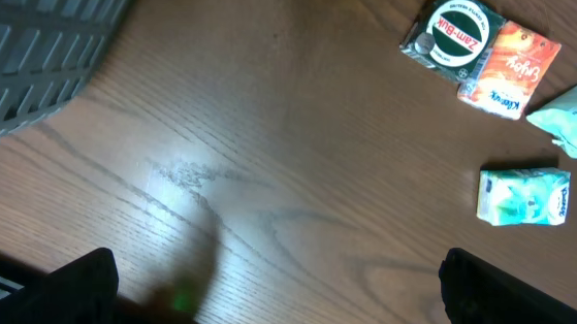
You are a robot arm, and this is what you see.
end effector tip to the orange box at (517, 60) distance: 31 centimeters
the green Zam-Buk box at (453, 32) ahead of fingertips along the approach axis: 23 centimeters
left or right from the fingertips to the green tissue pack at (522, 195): right
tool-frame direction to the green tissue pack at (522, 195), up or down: down
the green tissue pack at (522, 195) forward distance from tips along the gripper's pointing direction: 20 centimeters
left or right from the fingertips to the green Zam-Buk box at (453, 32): right
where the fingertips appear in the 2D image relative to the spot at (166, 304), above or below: above
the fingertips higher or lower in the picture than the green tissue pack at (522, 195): lower
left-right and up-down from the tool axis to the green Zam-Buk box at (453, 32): 15 centimeters to the right, 4 centimeters up
